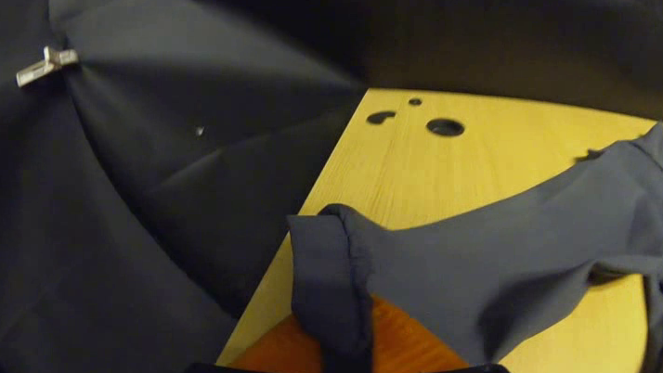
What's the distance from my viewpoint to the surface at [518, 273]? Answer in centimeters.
16.7

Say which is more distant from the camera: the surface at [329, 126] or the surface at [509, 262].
surface at [329, 126]

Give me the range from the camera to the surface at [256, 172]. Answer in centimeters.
46.1

